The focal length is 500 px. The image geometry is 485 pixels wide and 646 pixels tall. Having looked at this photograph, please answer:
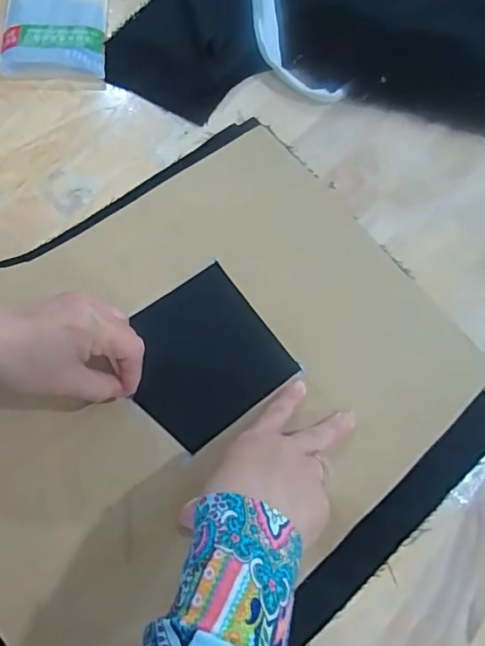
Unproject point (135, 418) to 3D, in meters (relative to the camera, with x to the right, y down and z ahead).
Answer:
(-0.085, 0.069, 0.391)

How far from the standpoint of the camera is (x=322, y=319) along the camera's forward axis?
17.42 inches

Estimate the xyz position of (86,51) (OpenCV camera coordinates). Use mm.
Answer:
(-167, -291, 471)

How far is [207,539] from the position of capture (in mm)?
273

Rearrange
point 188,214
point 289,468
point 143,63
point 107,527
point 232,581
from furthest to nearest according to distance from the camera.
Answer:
point 143,63
point 188,214
point 107,527
point 289,468
point 232,581

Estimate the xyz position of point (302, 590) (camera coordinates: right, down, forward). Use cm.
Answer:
(3.7, 17.7, 38.2)

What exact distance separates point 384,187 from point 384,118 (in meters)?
0.085

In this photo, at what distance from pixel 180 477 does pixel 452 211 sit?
0.353 m

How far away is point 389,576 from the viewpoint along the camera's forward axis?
40.2 centimetres

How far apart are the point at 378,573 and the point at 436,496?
70 millimetres

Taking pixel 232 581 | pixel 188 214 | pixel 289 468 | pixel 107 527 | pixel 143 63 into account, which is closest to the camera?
pixel 232 581

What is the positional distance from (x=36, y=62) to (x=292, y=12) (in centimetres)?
27.8

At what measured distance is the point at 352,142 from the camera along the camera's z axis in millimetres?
504

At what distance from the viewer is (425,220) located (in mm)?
492

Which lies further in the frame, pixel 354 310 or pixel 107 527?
pixel 354 310

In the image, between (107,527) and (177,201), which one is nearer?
(107,527)

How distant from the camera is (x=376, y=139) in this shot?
508mm

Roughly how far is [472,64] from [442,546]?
0.445 metres

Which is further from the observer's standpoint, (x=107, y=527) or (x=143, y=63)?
(x=143, y=63)

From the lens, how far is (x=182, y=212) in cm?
44.3

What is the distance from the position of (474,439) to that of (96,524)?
11.77 inches

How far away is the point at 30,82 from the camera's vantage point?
1.538ft

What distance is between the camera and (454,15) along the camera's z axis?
0.497m
